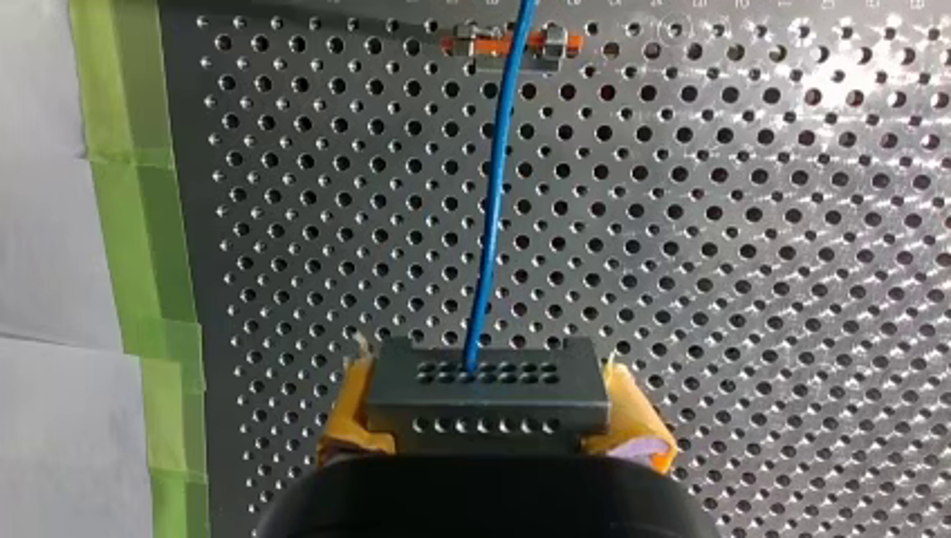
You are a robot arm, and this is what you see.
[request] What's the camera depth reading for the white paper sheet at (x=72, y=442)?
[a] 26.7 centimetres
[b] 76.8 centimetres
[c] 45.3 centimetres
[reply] c
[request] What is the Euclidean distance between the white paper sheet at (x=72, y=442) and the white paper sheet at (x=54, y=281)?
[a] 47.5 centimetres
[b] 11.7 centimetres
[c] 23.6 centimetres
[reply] b
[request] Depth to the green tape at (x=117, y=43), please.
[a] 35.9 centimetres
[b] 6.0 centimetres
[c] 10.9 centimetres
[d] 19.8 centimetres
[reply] a
